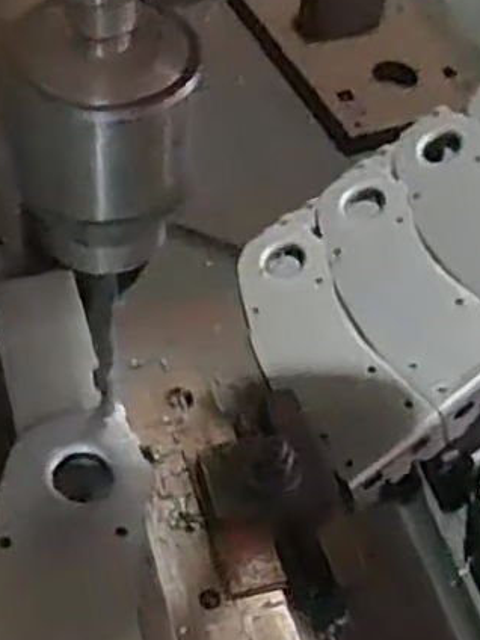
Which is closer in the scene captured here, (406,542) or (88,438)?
(88,438)

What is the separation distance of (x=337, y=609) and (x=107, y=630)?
0.552ft

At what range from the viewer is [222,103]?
85.4 centimetres

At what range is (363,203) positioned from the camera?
0.581 metres

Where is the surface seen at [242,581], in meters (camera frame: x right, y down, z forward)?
(0.001, 0.122, 0.420)

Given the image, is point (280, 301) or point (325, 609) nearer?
point (325, 609)

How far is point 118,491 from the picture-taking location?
1.108ft

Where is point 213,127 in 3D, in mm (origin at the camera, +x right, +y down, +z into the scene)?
(-25, -177, 858)

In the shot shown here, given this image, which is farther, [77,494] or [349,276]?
[349,276]

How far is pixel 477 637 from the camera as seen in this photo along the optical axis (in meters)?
0.471

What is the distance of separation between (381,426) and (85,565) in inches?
8.66

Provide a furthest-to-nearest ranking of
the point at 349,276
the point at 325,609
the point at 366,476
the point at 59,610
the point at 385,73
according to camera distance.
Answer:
the point at 385,73
the point at 349,276
the point at 366,476
the point at 325,609
the point at 59,610

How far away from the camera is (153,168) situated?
24.6 centimetres

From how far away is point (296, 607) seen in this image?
43.7 centimetres

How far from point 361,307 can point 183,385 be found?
117 millimetres

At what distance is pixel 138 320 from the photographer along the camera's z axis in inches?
22.01

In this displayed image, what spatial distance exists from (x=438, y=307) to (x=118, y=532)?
10.38 inches

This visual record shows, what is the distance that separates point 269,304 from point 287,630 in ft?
0.687

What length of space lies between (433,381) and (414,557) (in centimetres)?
9.4

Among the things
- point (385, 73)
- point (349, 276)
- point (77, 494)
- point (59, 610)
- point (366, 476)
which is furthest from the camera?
point (385, 73)

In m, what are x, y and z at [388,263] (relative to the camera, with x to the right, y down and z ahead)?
(0.087, -0.033, 0.551)

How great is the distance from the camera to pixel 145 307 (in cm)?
57.1

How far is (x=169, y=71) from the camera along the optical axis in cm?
23.1
